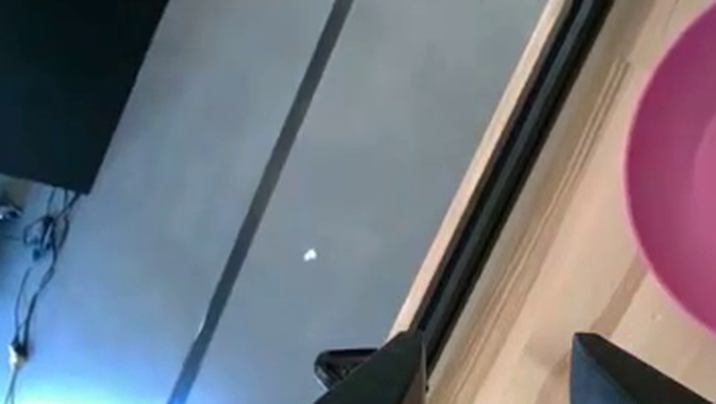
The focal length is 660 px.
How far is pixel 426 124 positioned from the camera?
5.377 ft

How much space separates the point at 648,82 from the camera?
1.079 ft

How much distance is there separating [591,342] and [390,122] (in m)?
1.646

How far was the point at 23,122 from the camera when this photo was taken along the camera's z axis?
2.529 meters

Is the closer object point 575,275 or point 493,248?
point 575,275

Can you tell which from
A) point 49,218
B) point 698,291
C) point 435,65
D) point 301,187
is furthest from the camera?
point 49,218

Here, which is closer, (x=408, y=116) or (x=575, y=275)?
(x=575, y=275)

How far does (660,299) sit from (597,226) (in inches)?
2.20

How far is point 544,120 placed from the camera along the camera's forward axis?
1.294ft

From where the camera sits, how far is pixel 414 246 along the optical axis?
63.15 inches

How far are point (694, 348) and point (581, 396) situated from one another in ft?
0.869

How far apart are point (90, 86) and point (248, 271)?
107.0 cm

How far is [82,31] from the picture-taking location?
2.519 meters

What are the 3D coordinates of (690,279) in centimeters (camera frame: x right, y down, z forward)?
(16.6, 3.8, 30.7)

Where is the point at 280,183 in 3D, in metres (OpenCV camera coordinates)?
(-0.220, -0.051, 2.003)

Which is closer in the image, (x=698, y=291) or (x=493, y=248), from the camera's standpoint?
(x=698, y=291)

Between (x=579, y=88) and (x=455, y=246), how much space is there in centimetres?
12.3

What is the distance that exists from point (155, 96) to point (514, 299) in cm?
240.0

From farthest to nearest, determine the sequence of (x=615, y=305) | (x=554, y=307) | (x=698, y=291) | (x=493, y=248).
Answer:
(x=493, y=248)
(x=554, y=307)
(x=615, y=305)
(x=698, y=291)

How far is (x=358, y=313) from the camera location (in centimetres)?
170.1

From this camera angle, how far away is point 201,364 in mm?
2136

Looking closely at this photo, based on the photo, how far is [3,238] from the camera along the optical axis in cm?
334.6

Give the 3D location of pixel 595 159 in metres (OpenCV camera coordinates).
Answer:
(0.139, -0.025, 0.373)
